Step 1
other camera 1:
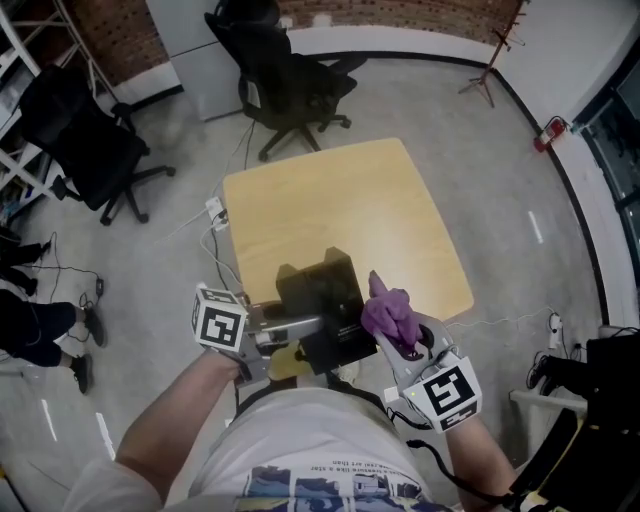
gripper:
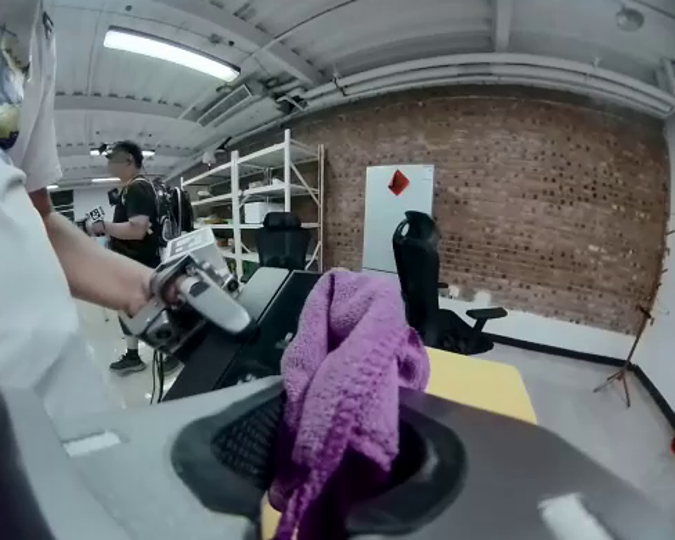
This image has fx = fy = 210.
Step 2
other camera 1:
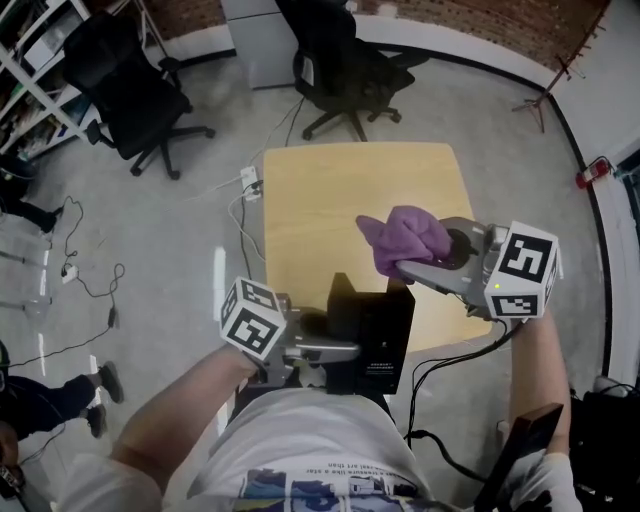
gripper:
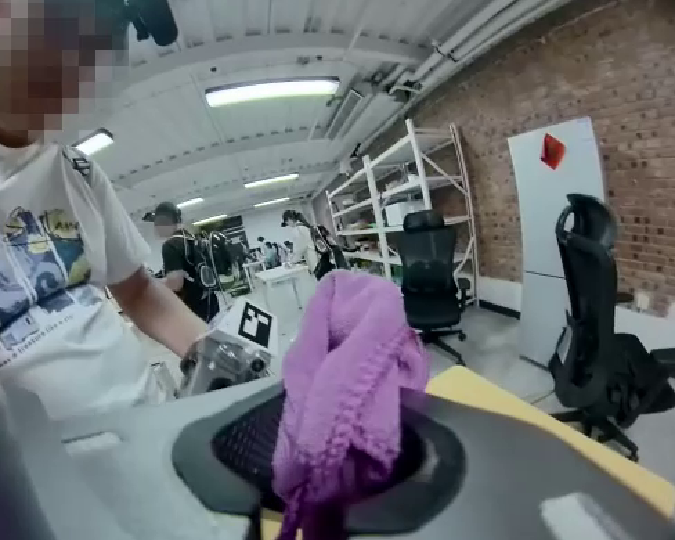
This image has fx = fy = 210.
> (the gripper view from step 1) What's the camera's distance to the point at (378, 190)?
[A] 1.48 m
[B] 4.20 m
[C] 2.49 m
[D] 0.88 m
A
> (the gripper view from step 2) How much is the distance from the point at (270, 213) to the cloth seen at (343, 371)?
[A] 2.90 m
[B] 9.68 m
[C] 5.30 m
C
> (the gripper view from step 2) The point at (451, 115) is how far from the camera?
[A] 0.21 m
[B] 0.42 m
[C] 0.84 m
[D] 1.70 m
D
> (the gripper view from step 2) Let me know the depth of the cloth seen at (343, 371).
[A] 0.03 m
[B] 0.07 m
B
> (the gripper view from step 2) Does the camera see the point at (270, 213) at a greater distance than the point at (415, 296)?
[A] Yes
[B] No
A
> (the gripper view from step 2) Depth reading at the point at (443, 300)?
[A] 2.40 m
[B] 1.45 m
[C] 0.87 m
B
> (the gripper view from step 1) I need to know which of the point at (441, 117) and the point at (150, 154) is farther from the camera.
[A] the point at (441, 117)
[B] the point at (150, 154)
B
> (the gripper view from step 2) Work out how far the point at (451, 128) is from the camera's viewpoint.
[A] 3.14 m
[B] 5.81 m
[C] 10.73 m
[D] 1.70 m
D
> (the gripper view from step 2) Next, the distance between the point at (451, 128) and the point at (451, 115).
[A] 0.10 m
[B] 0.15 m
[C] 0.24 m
B
